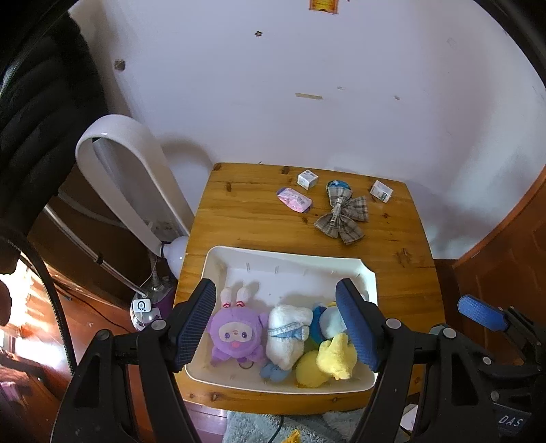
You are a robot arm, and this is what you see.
**Question:** The point at [279, 279] closer than 70cm to the lens?
A: Yes
B: No
**Answer:** A

**Question:** The point at [306, 272] closer than 60cm to the lens?
A: Yes
B: No
**Answer:** A

**Question:** The point at [220, 166] closer than 70cm to the lens?
A: Yes
B: No
**Answer:** A

**Question:** The point at [200, 357] closer than 20cm to the lens?
A: No
B: Yes
**Answer:** A

